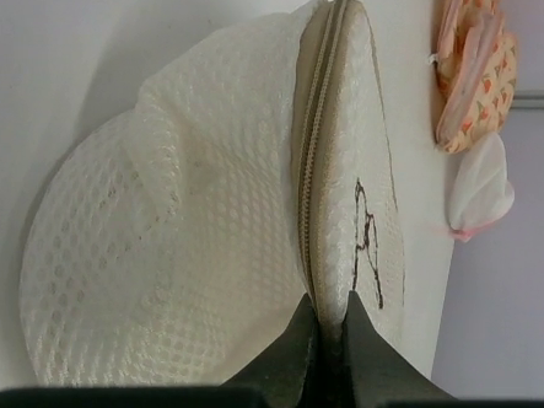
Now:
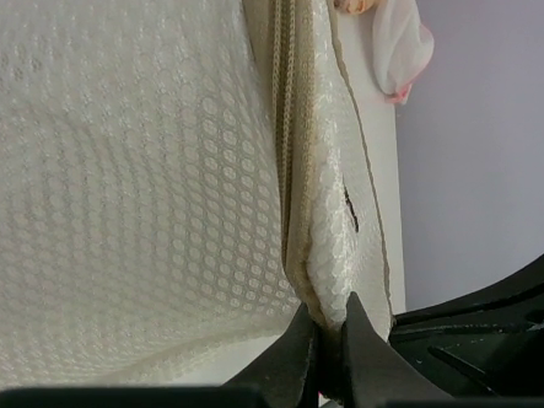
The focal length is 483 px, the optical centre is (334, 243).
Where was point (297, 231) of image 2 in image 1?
moved
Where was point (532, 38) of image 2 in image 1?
out of view
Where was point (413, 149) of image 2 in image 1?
[459, 285]
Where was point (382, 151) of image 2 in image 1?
[436, 282]
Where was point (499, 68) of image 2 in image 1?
out of view
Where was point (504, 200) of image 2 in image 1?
[540, 362]
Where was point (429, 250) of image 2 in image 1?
[452, 389]
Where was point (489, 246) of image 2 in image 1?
hidden
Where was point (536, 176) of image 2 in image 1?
out of view
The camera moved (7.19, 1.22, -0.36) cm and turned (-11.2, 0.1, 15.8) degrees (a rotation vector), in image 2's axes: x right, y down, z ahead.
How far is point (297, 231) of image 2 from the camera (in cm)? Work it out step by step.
Match in image 1: it moved, so can't triangulate
Depth by eye ~ 11.9 cm
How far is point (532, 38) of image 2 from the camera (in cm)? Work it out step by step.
Match in image 1: out of view, so can't triangulate
Depth by eye ~ 77.4 cm
